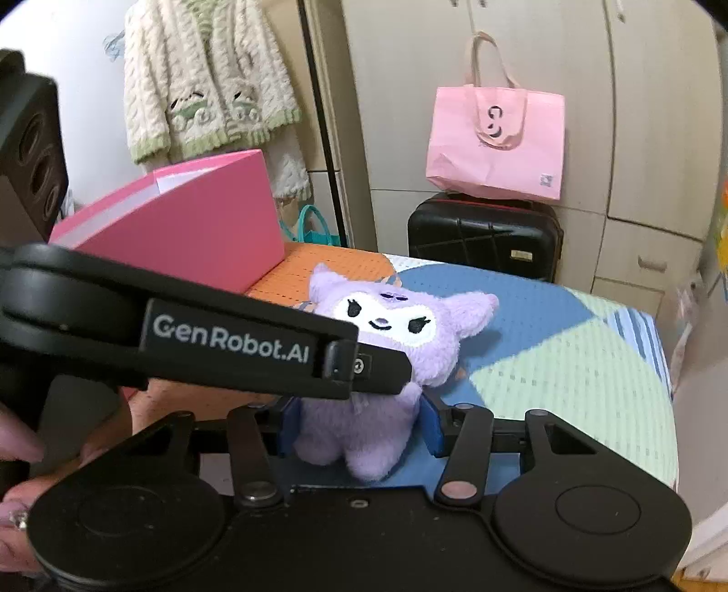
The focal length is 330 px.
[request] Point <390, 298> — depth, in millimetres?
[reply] It's 157 mm away.
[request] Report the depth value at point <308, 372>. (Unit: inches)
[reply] It's 3.0 in away.
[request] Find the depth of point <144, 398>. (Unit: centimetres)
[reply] That's 19.5 cm.
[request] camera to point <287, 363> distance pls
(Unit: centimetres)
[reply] Point <287, 363> sits about 7.2 cm away.
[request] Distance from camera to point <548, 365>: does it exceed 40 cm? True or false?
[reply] false
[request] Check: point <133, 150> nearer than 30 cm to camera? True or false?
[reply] false
